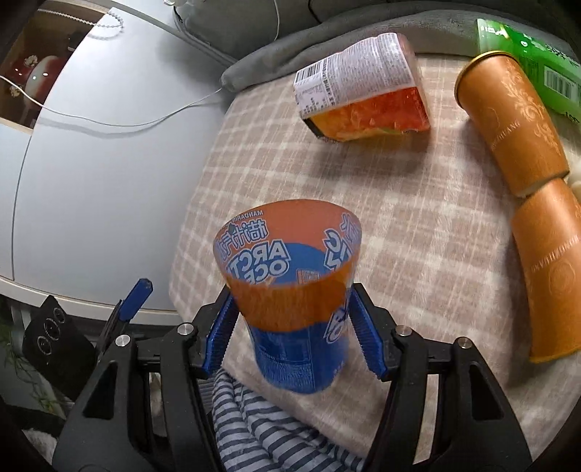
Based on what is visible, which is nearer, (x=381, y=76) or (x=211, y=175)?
(x=381, y=76)

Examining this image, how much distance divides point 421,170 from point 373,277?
0.299ft

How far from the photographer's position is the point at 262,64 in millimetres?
290

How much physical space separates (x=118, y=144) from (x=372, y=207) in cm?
44.4

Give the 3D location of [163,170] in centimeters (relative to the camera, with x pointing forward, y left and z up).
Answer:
(39.6, 26.4, 12.2)

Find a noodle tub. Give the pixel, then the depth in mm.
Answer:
[363, 87], 114 mm

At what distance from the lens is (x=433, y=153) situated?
0.143 m

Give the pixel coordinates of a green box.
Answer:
[537,62]

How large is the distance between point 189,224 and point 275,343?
13.04 inches

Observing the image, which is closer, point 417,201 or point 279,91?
point 417,201

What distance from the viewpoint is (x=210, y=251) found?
0.973 feet

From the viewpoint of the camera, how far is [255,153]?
28.7cm

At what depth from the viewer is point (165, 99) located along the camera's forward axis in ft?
1.133

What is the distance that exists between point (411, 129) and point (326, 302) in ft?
0.417

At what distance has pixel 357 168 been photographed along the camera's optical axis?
0.609 ft

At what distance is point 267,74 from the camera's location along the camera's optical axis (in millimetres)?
310

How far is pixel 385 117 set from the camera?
4.91 inches

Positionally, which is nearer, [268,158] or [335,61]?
[335,61]

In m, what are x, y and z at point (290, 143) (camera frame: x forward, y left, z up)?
(0.247, 0.002, 0.099)
